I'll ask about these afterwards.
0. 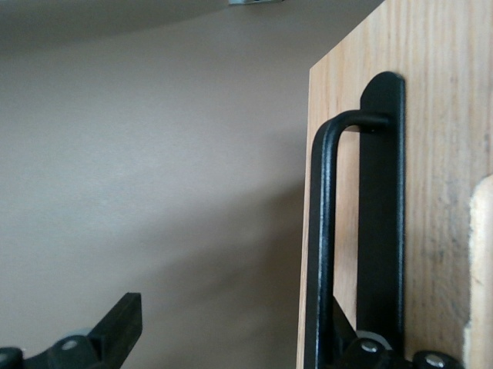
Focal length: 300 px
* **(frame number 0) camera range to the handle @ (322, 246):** 12.4 cm
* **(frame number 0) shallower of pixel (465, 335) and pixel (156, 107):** pixel (465, 335)
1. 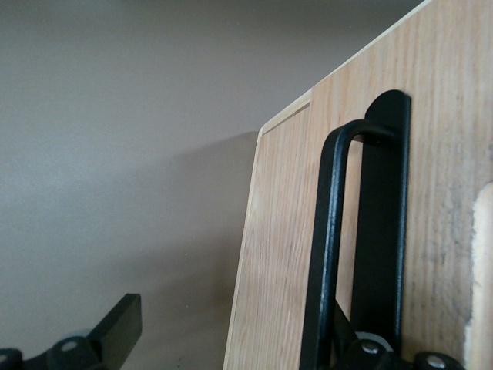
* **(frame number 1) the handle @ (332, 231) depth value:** 12.4 cm
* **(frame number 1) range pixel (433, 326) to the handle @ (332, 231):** 5.1 cm
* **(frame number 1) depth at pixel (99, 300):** 32.8 cm
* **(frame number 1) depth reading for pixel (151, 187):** 35.7 cm
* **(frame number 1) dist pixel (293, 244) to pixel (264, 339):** 9.7 cm
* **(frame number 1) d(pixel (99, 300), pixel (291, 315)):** 22.5 cm
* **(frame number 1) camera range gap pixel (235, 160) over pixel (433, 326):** 27.9 cm
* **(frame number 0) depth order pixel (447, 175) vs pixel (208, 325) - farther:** pixel (208, 325)
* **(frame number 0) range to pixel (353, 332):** 11.3 cm
